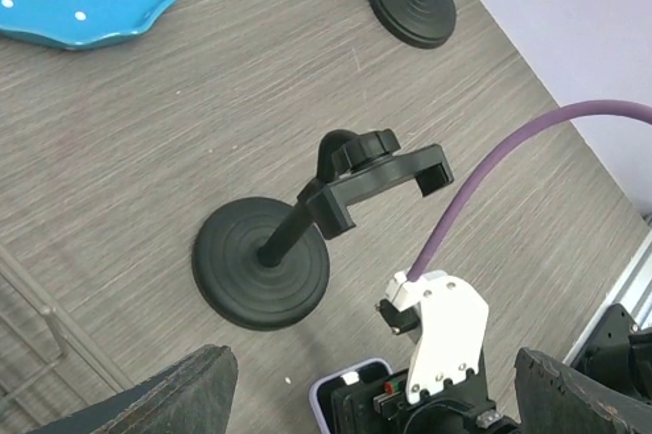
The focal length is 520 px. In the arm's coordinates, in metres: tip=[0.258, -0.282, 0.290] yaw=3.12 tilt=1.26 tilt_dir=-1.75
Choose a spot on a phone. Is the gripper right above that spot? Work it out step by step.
Phone: pixel (321, 389)
Going straight down, the gripper lands at: (212, 429)
Gap right in the image ≈ 0.080 m
Gap up in the image ≈ 0.033 m
Image right, in the arm's axes = (cos(yaw), sin(yaw)) = (cos(3.12), sin(3.12)) = (-1.000, 0.022)
Image up, in the arm's axes = (-sin(yaw), cos(yaw)) = (-0.022, -1.000)
Move = gap right · image right + gap up · image up = 0.080 · (-1.000, 0.022) + 0.033 · (-0.022, -1.000) = (-0.081, -0.031) m
New position = tip + move = (0.258, -0.282) + (-0.081, -0.031) = (0.177, -0.313) m
Length of the move = √((-0.081)² + (-0.031)²) = 0.087 m
Lined up (within 0.02 m)? 0.087 ≥ 0.02, so no
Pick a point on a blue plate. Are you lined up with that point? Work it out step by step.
Blue plate: pixel (50, 9)
Going straight down, the gripper lands at: (212, 429)
Gap right in the image ≈ -0.157 m
Gap up in the image ≈ 0.306 m
Image right, in the arm's axes = (cos(yaw), sin(yaw)) = (cos(3.12), sin(3.12)) = (-1.000, 0.022)
Image up, in the arm's axes = (-sin(yaw), cos(yaw)) = (-0.022, -1.000)
Move = gap right · image right + gap up · image up = -0.157 · (-1.000, 0.022) + 0.306 · (-0.022, -1.000) = (0.150, -0.309) m
New position = tip + move = (0.258, -0.282) + (0.150, -0.309) = (0.408, -0.591) m
Length of the move = √(0.150² + (-0.309)²) = 0.343 m
Lined up (within 0.02 m)? 0.343 ≥ 0.02, so no
